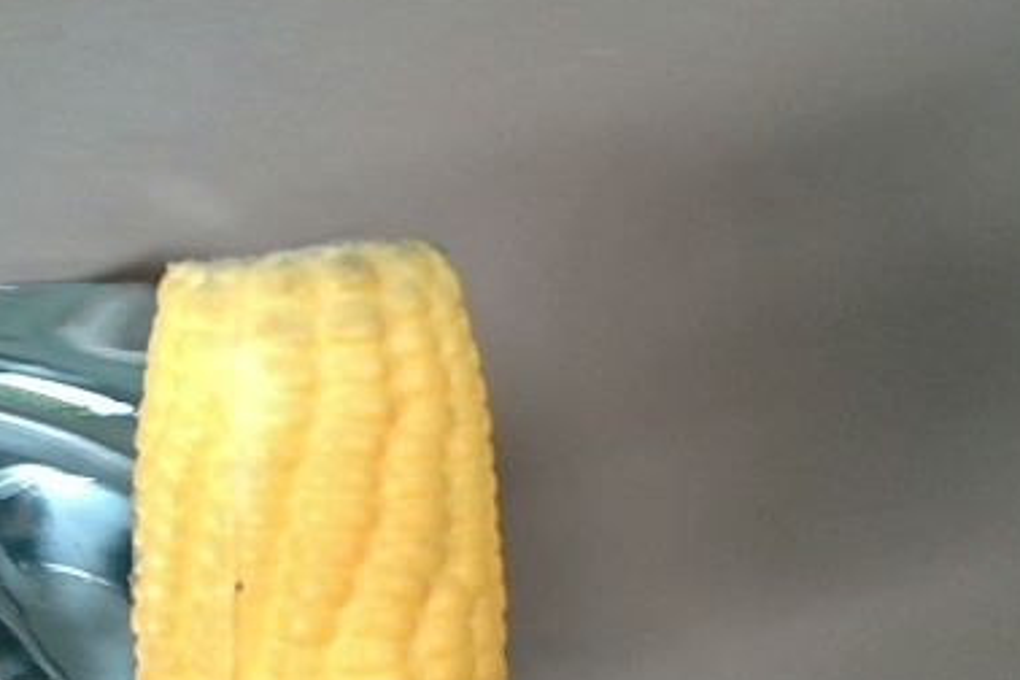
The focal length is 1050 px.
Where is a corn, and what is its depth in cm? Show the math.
Pixel: (319, 559)
Opposite edges: (138, 651), (503, 651)
Size in the image = 503 - 138 = 365 px
Actual size ≈ 4.3 cm
Depth = focal length × actual size / size in the image = 1050 × 4.3 / 365 = 12.4 cm
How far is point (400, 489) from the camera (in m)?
0.117
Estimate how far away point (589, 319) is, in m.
0.372
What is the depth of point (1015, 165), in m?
0.340
